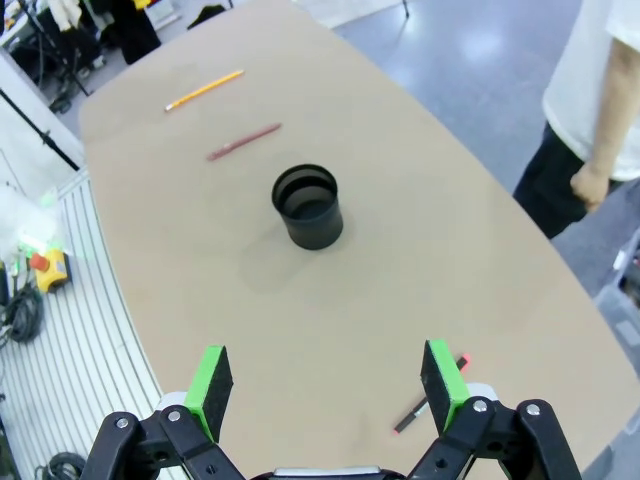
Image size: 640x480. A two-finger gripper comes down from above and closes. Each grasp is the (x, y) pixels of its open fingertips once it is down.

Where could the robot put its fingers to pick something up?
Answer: [[281, 229], [344, 219]]

